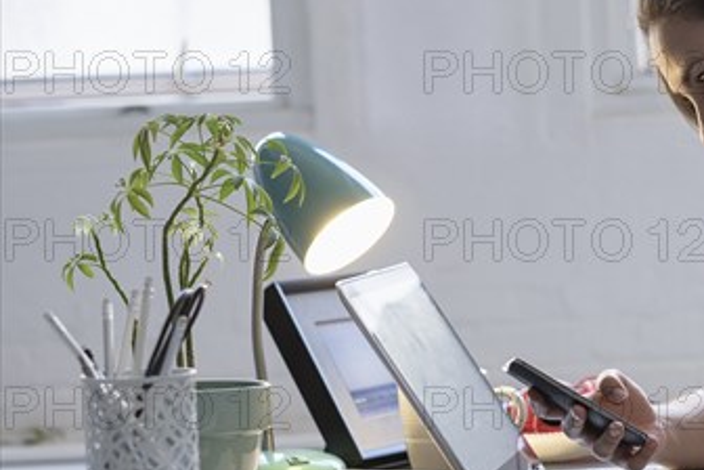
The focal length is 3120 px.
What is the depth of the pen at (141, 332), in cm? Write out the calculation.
Edges: (147, 277), (137, 374)
Real size across the view: about 7.4 cm
Size in pixels = sqrt((147 - 137)^2 + (374 - 277)^2) = 98 px
Distance = focal length * real size / size in pixels = 3120 * 7.4 / 98 = 235.6 cm
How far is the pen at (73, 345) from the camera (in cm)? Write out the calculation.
Edges: (51, 312), (96, 379)
Real size across the view: about 6.0 cm
Size in pixels = sqrt((96 - 51)^2 + (379 - 312)^2) = 81 px
Distance = focal length * real size / size in pixels = 3120 * 6.0 / 81 = 231.1 cm
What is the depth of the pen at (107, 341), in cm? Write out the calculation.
Edges: (107, 297), (109, 376)
Real size across the view: about 5.8 cm
Size in pixels = sqrt((109 - 107)^2 + (376 - 297)^2) = 79 px
Distance = focal length * real size / size in pixels = 3120 * 5.8 / 79 = 229.1 cm
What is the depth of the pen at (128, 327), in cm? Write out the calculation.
Edges: (133, 292), (120, 374)
Real size across the view: about 6.4 cm
Size in pixels = sqrt((133 - 120)^2 + (374 - 292)^2) = 83 px
Distance = focal length * real size / size in pixels = 3120 * 6.4 / 83 = 240.6 cm
